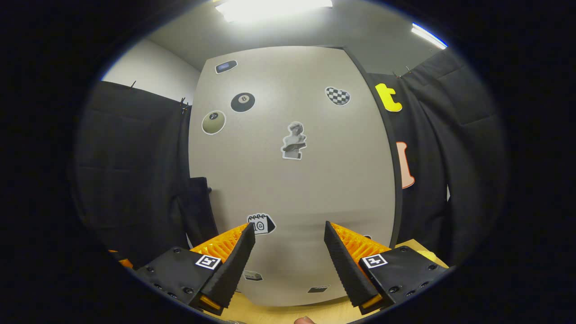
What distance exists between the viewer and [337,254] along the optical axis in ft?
0.307

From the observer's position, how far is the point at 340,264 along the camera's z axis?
81 mm

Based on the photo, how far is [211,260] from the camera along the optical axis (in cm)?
6.2

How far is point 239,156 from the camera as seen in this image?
20.3 centimetres

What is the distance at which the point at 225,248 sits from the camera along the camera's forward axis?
0.090 m

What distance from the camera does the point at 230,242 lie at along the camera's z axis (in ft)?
0.334

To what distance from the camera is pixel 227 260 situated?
0.234 ft

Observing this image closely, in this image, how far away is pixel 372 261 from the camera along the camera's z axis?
0.189 ft
